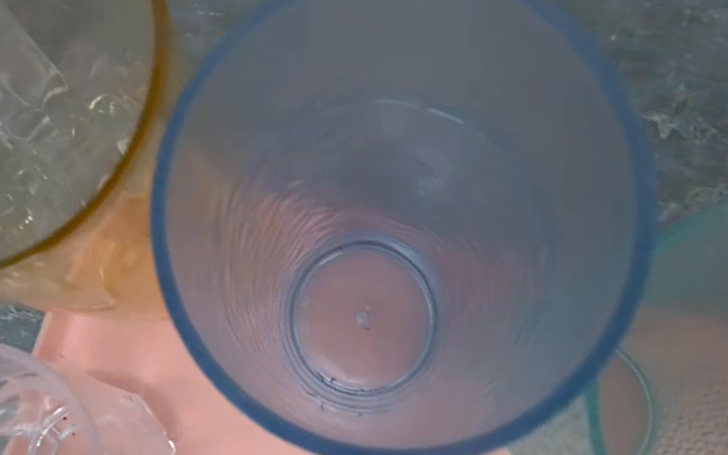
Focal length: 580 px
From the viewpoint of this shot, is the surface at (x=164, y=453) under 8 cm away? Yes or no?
No

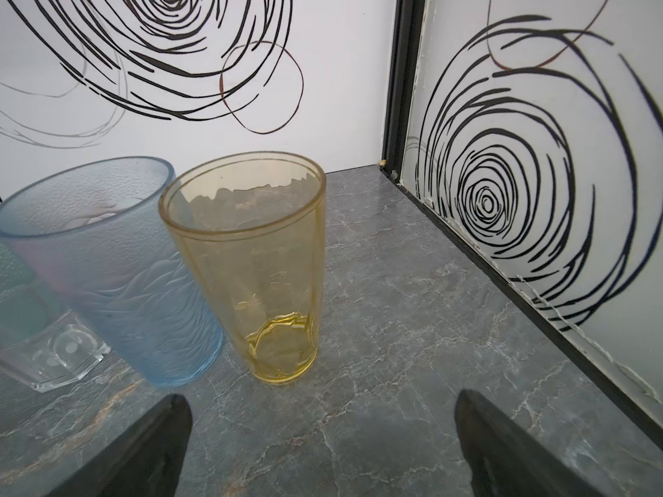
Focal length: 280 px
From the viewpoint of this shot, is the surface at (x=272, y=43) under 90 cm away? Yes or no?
Yes

